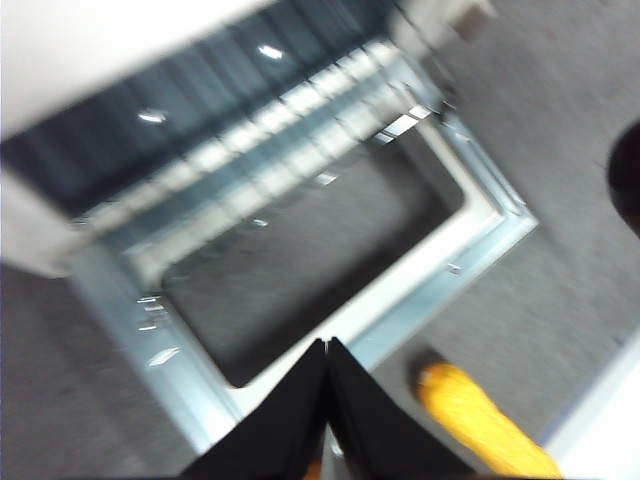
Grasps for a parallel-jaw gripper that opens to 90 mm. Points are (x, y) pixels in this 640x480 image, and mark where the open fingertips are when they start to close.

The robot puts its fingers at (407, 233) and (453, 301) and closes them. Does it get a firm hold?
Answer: Yes

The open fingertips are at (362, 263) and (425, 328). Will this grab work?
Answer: Yes

